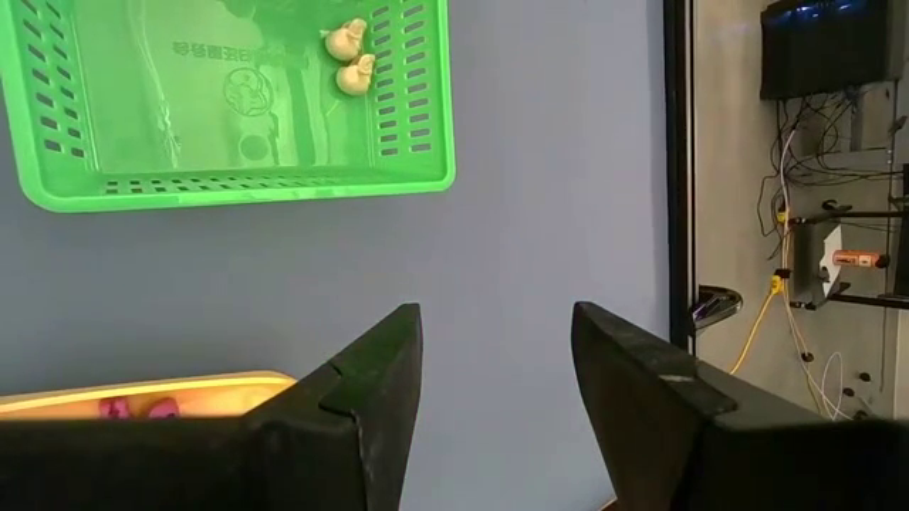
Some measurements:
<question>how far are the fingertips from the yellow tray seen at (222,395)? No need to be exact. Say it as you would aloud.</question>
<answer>Six inches.</answer>
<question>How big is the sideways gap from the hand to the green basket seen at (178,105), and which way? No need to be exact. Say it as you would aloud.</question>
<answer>Five inches left.</answer>
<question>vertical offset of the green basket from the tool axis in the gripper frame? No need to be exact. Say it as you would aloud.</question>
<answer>Two inches up.</answer>
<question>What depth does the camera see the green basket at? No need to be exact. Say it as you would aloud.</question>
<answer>Eight inches.</answer>
